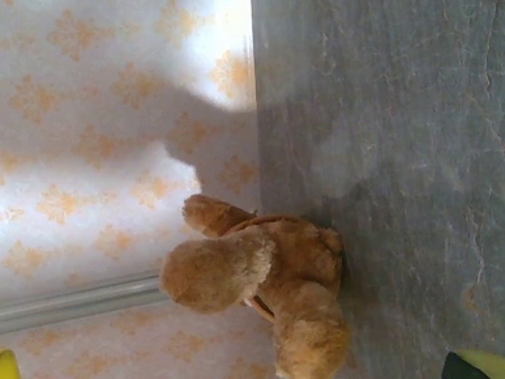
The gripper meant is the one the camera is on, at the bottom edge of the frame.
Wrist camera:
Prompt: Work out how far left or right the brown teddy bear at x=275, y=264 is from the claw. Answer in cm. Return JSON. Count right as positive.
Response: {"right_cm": 4.9}

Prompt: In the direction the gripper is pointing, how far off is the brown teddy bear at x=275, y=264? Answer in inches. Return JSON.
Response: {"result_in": 12.6}

